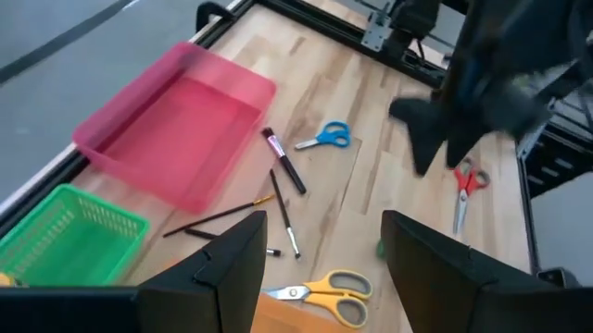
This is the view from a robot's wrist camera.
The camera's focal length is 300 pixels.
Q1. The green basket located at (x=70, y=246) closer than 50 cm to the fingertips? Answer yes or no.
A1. Yes

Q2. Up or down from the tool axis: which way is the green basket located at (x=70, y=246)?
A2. Down

